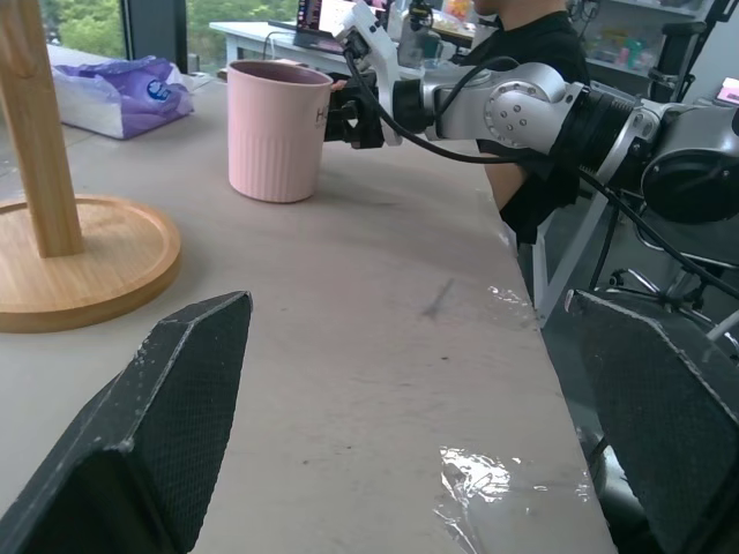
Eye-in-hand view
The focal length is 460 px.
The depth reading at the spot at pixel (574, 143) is 13.8 inches.
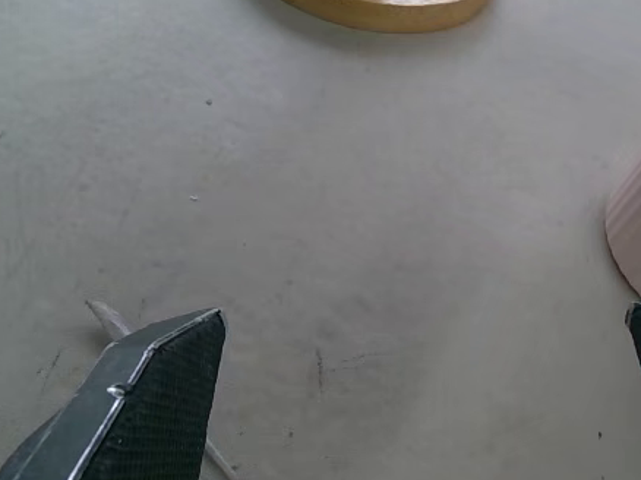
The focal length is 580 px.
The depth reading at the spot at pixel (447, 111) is 8.9 inches.
